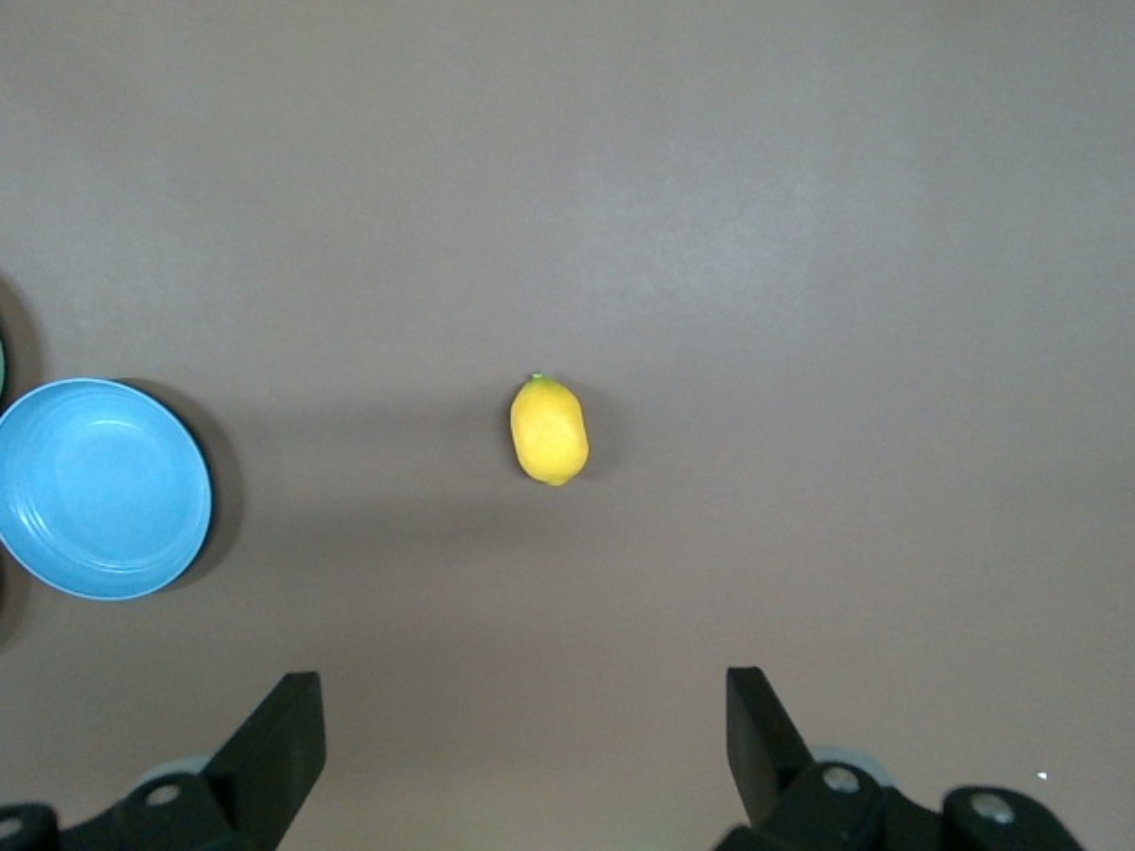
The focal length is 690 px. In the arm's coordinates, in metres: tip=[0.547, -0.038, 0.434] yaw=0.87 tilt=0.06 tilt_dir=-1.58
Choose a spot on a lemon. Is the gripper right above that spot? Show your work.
Lemon: pixel (550, 435)
Spot straight below the gripper: (574, 430)
Offset right in the image: about -0.018 m
Offset up in the image: about -0.003 m
Image right, in the arm's axes = (cos(yaw), sin(yaw)) = (cos(0.87), sin(0.87)) = (0.645, 0.764)
Image up, in the arm's axes = (-sin(yaw), cos(yaw)) = (-0.764, 0.645)
Move = offset right * image right + offset up * image up = -0.018 * (0.645, 0.764) + (-0.003) * (-0.764, 0.645) = (-0.009, -0.016) m
New position = tip + move = (0.547, -0.038) + (-0.009, -0.016) = (0.538, -0.054) m
Length of the move = sqrt((-0.009)^2 + (-0.016)^2) = 0.018 m
Lined up (within 0.02 m)? 0.018 < 0.02, so yes
